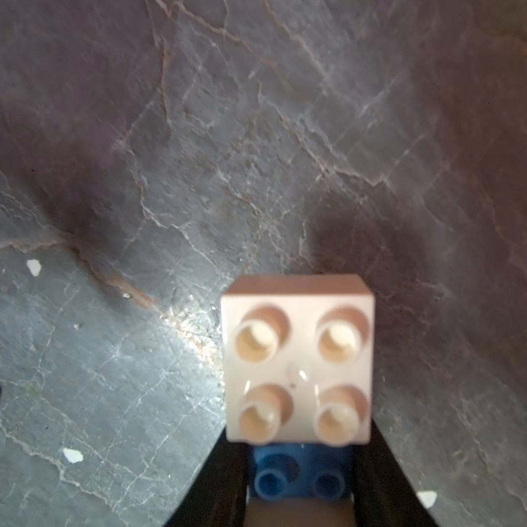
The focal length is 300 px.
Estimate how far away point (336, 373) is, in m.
0.064
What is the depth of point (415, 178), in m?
0.113
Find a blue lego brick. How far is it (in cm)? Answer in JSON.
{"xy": [294, 469], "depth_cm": 7.7}
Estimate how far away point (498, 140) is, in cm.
11.1
